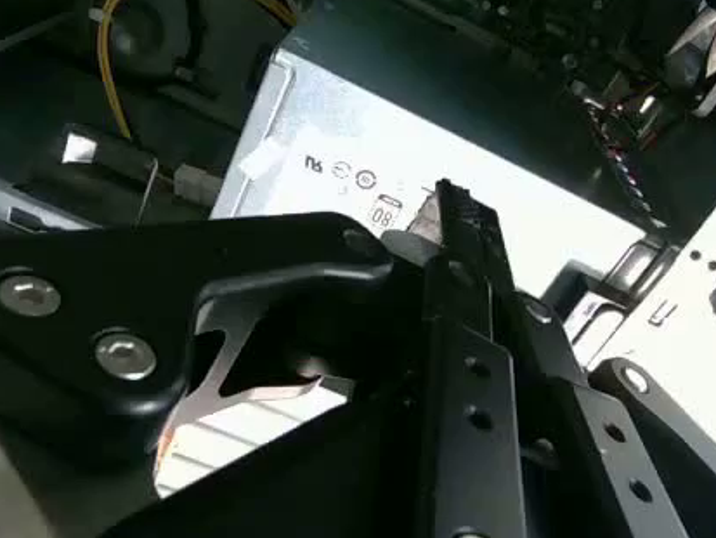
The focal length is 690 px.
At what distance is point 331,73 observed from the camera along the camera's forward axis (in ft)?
0.668

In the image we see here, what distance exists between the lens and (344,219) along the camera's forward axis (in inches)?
4.73

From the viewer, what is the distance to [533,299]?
129mm

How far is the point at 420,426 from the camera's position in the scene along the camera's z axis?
0.266 ft

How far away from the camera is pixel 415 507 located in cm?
6.9

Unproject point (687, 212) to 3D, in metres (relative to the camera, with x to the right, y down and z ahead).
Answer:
(0.108, -0.018, 0.217)

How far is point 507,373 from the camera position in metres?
0.095

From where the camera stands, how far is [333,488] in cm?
7.6

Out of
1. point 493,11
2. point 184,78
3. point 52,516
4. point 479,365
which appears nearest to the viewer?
point 52,516

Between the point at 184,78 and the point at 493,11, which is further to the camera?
the point at 184,78

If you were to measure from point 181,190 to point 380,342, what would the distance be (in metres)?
0.200

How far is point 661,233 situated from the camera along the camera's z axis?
22.2cm

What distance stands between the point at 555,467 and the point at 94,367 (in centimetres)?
5.9

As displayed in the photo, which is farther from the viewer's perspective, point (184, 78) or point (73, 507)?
point (184, 78)

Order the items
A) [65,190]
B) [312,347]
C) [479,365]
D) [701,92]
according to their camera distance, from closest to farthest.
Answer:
1. [479,365]
2. [312,347]
3. [701,92]
4. [65,190]

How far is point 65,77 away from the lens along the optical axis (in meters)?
0.336

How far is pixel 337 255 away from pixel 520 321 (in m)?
0.034

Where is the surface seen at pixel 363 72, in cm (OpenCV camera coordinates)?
(0.2, -6.2, 21.9)

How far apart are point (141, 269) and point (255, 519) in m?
0.037

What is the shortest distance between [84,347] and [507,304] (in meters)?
0.075

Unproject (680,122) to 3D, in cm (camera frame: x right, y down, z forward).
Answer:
(12.2, -5.5, 25.1)

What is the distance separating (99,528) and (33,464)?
1.0 cm

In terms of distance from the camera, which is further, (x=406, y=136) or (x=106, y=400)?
(x=406, y=136)
